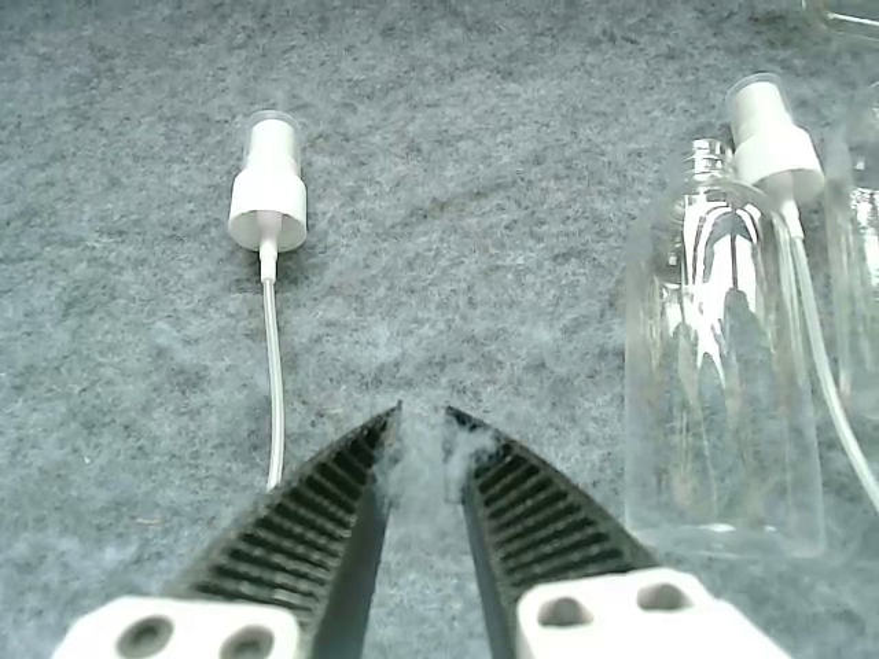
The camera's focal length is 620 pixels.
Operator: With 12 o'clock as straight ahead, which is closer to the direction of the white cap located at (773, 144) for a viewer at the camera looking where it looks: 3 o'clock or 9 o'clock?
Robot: 3 o'clock
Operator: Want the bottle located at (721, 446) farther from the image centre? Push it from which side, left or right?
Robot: left
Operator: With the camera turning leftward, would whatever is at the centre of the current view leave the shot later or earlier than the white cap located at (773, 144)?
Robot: later
